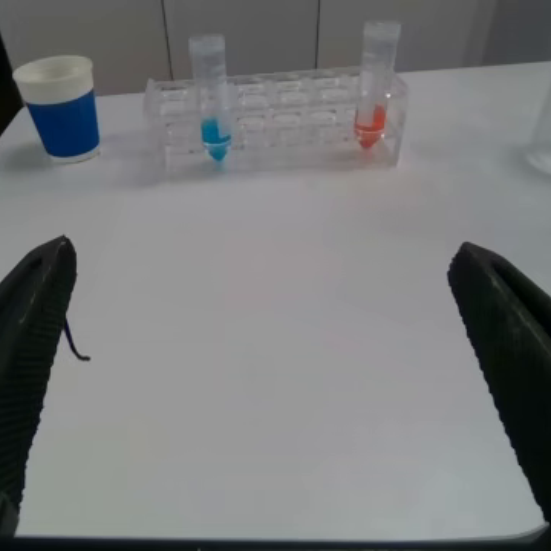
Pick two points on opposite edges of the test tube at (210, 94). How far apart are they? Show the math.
Actual size ≈ 11.0 cm
Opposite edges: (206, 35), (216, 160)
Size in pixels = √((216 − 206)² + (160 − 35)²) = 125 px
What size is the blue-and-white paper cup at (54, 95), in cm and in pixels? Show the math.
Actual size ≈ 10.9 cm
Opposite edges: (50, 56), (62, 161)
Size in pixels = √((62 − 50)² + (161 − 56)²) = 106 px
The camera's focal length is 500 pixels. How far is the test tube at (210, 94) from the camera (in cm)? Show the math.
Distance = focal length × actual size ÷ size in pixels = 500 × 11.0 ÷ 125 = 44.0 cm
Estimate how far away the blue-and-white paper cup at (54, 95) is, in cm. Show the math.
Distance = focal length × actual size ÷ size in pixels = 500 × 10.9 ÷ 106 = 51.4 cm
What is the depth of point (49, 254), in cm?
10.6
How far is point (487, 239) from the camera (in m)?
0.382
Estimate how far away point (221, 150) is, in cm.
47.3
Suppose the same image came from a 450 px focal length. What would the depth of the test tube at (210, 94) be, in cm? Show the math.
Distance = focal length × actual size ÷ size in pixels = 450 × 11.0 ÷ 125 = 39.6 cm
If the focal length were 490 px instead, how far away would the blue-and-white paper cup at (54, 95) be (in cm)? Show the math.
Distance = focal length × actual size ÷ size in pixels = 490 × 10.9 ÷ 106 = 50.4 cm
